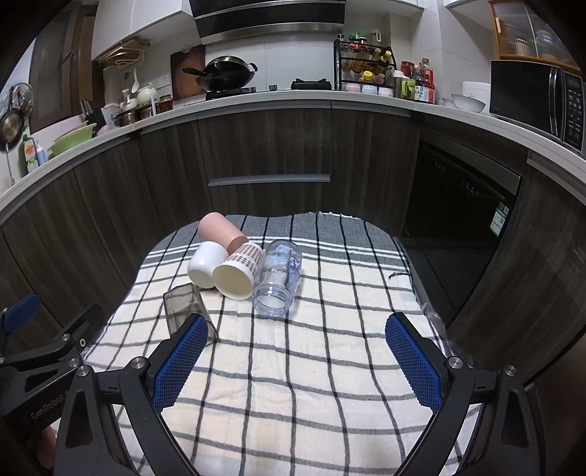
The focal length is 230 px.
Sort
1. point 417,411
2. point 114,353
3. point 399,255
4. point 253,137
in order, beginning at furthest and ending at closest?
1. point 253,137
2. point 399,255
3. point 114,353
4. point 417,411

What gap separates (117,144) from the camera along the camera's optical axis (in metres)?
0.710

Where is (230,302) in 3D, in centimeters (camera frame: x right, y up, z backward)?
(-11.1, -8.7, -36.8)

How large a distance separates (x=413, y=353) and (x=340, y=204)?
1042 millimetres

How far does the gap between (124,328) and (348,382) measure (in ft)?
1.262

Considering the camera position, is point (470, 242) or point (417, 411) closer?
point (417, 411)

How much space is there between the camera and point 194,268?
0.358 metres

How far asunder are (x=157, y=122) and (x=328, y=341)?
1.130 m

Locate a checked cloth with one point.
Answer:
(330, 352)

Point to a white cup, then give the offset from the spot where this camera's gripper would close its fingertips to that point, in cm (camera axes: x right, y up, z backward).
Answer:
[207, 264], offset (-15.0, 1.5, -23.0)

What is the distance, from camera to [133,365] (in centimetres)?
6.0

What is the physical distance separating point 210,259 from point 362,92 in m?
1.158

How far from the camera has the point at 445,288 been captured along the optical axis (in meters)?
0.691

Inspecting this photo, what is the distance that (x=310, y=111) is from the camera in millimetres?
801

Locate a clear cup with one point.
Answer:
(280, 278)

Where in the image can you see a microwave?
(538,99)

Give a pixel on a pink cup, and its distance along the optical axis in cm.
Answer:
(220,229), 43.7 cm

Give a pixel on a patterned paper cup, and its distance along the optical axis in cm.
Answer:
[238, 273], 34.1 cm

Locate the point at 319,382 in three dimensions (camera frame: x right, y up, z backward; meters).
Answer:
(0.031, -0.168, -0.254)

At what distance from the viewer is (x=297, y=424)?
207 millimetres

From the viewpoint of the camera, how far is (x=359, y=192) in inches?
40.10

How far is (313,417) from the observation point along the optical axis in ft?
0.701
